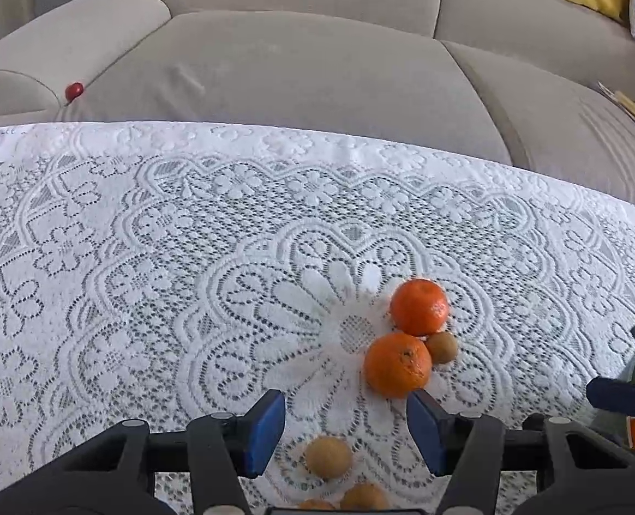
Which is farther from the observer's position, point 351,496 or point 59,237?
point 59,237

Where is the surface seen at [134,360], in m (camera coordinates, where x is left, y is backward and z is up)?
(0.130, -0.259, -0.069)

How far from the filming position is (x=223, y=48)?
66.8 cm

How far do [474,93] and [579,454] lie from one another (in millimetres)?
786

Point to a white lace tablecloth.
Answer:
(135, 275)

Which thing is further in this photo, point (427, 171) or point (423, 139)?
point (423, 139)

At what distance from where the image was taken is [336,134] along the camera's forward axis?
495 millimetres

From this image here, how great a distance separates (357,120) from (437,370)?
14.89 inches

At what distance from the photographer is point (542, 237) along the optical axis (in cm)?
41.3

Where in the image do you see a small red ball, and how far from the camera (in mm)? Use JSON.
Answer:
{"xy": [73, 90], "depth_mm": 567}

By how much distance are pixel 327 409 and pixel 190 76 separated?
54.0cm

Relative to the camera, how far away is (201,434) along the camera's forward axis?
0.301 feet

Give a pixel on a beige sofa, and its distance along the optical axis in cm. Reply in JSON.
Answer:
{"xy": [288, 62], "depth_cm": 64.2}

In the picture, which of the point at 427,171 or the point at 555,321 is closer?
the point at 555,321

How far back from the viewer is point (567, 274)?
1.238 ft

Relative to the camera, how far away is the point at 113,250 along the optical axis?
324 millimetres

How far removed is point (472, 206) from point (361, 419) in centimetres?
28.2

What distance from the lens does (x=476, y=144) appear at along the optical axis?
0.573 meters

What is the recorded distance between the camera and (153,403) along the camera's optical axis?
9.45 inches

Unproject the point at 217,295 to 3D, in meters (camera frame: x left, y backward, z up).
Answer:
(0.077, -0.305, -0.028)
